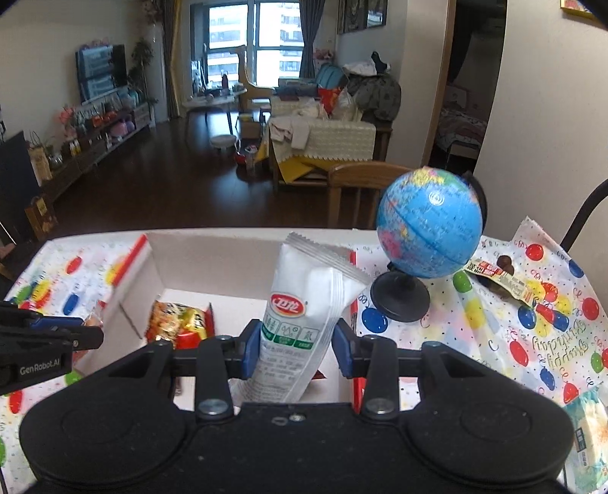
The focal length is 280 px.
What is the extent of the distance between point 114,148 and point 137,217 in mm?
1658

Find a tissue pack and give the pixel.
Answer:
(585, 437)

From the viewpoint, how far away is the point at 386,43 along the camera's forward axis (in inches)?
63.84

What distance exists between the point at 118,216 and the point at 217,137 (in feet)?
4.396

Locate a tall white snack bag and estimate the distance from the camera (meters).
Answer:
[304, 304], 0.117 meters

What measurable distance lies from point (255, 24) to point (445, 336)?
4.885m

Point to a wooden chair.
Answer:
(361, 186)

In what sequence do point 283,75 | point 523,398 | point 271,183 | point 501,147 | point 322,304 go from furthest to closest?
1. point 283,75
2. point 271,183
3. point 501,147
4. point 322,304
5. point 523,398

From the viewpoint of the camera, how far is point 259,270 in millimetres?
368

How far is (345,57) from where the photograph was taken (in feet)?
9.267

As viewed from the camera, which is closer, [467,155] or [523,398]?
[523,398]

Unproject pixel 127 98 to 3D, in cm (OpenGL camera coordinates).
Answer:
(-237.0, 221.3, -292.5)

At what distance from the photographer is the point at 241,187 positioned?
7.197 ft

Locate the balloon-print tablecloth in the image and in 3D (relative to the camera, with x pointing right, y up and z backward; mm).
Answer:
(532, 342), at (388, -139, -334)

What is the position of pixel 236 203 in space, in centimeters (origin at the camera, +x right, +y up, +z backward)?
(-45.2, 40.3, -201.4)

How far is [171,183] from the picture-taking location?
223.7cm

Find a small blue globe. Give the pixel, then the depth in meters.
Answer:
[429,232], 0.273 meters

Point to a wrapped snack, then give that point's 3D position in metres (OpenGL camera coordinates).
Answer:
(498,277), at (0.353, -0.034, -0.410)

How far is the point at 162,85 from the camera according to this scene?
134.97 inches

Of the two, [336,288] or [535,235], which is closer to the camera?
[336,288]

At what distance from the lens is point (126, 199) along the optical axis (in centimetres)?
204.4

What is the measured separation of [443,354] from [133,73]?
467.8 cm

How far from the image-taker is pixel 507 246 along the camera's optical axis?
49.8cm
